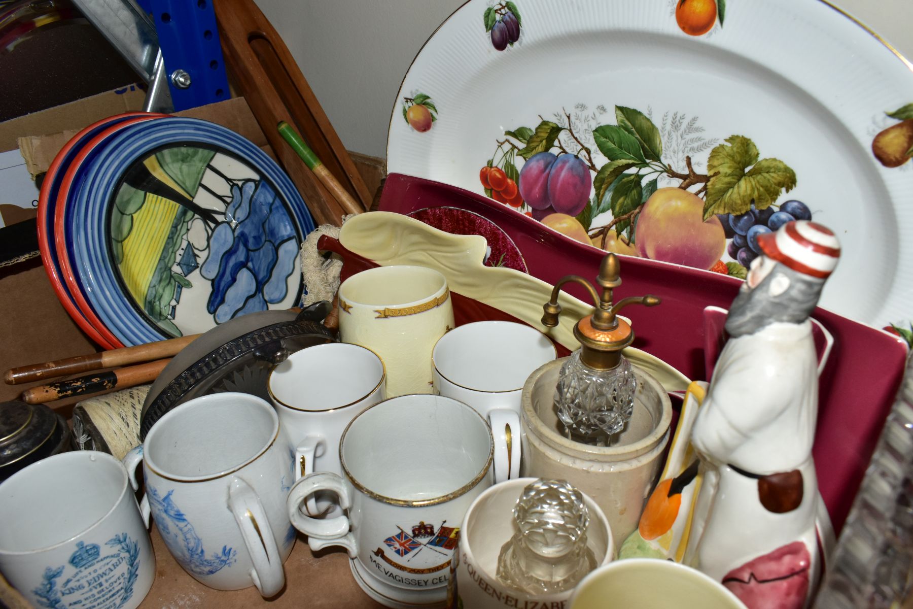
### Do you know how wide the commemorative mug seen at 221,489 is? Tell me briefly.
87 millimetres

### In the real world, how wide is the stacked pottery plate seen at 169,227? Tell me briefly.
Just about 204 millimetres.

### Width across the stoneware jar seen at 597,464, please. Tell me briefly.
About 77 millimetres, judging by the image.

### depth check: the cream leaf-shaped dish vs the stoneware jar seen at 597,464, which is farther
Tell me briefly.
My answer is the cream leaf-shaped dish.

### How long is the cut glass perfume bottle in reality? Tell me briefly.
It comes to about 102 millimetres.

